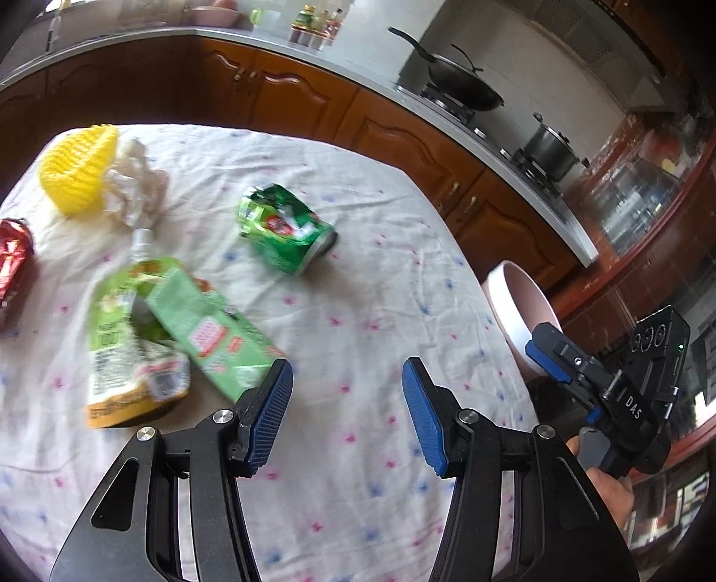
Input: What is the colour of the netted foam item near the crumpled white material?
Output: The netted foam item is yellow.
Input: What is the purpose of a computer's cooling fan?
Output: A cooling fan moves air through the computer to carry heat away from its components.
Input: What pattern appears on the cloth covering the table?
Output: The cloth is white with small, scattered pink and blue motifs.
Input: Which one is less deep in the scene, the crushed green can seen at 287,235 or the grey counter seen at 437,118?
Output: The crushed green can.
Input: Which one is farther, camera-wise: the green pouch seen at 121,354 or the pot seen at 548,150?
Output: The pot.
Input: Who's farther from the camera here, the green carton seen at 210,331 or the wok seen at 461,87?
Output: The wok.
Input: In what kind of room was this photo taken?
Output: A kitchen
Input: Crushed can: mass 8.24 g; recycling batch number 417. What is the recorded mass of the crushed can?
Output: The recorded mass of the crushed can is 8.24 g.
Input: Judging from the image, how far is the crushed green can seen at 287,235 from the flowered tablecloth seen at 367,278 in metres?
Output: 0.100 m.
